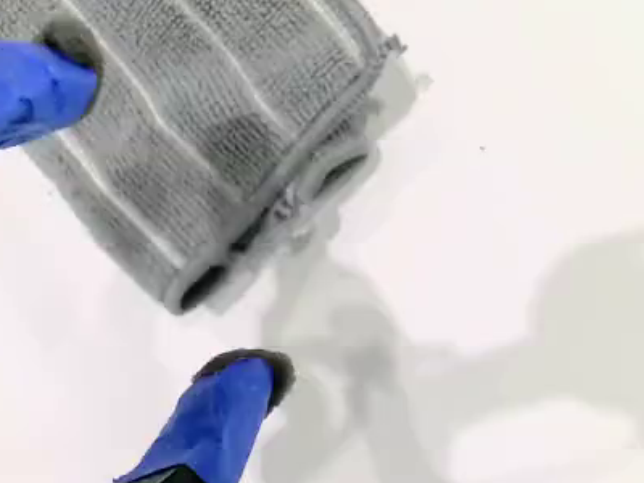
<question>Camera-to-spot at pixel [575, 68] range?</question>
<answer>It's 176 mm away.</answer>
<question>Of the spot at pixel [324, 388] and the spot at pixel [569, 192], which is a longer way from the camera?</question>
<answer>I'd go with the spot at pixel [324, 388].</answer>
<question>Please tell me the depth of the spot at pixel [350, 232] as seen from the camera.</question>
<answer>About 201 mm.</answer>
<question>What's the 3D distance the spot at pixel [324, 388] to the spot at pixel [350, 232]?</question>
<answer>Just about 47 mm.</answer>
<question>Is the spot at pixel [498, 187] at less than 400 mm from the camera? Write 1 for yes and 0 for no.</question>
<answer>1</answer>
